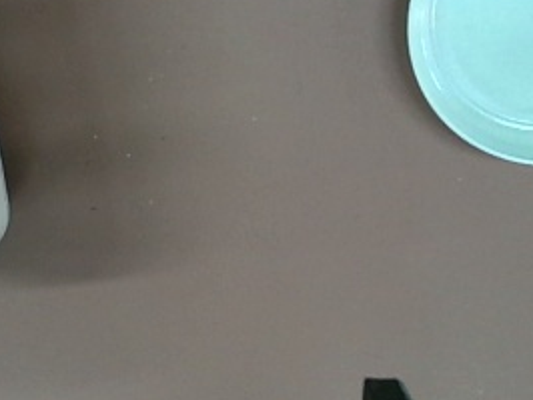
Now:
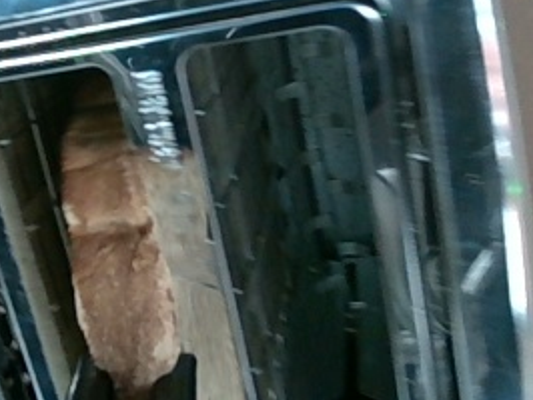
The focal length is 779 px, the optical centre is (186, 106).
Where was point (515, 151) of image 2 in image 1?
out of view
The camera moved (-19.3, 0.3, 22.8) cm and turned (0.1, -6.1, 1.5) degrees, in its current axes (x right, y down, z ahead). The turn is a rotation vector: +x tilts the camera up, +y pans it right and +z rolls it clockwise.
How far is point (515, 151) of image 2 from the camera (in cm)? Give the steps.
Same point in image 1: out of view, so can't triangulate
Depth by eye ≈ 16.7 cm
